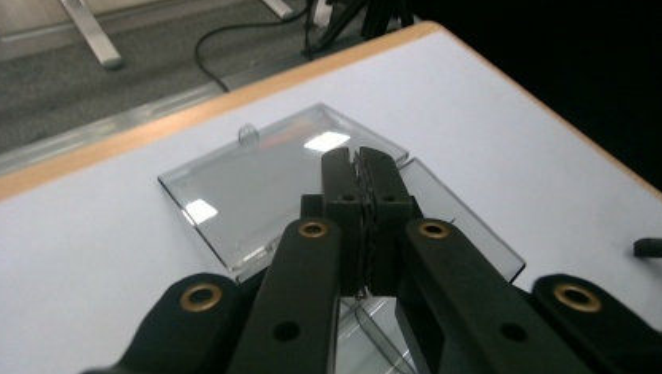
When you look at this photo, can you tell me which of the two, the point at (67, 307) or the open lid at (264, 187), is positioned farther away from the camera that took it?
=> The open lid at (264, 187) sits farther back.
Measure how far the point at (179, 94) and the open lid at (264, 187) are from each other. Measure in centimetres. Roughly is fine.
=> Just about 107 cm.
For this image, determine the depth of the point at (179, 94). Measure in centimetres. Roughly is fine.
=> I'd estimate 120 cm.
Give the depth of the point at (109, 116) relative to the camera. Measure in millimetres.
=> 1094 mm or so.
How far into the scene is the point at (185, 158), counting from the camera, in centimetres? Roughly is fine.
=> Somewhere near 31 cm.
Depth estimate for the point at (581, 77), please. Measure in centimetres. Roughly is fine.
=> About 110 cm.
